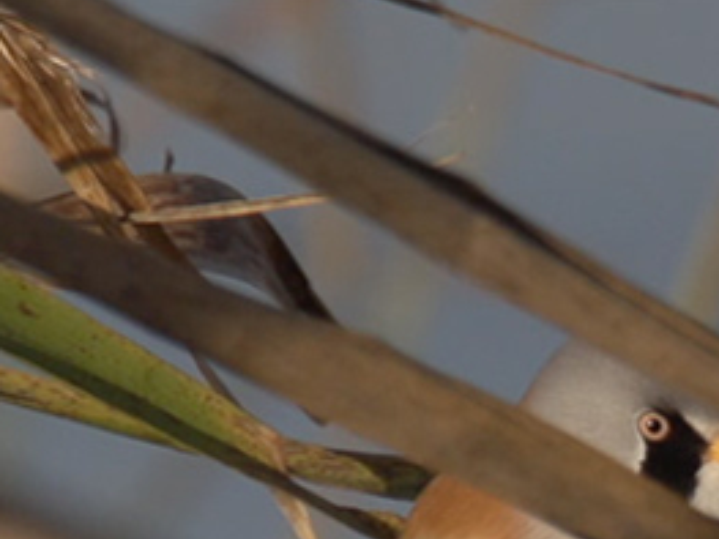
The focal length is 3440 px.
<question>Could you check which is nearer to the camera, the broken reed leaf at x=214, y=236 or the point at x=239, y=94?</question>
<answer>the point at x=239, y=94</answer>
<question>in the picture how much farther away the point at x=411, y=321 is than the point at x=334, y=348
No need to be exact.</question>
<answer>about 314 mm</answer>
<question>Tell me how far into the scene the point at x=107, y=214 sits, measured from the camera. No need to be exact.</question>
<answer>about 457 mm</answer>
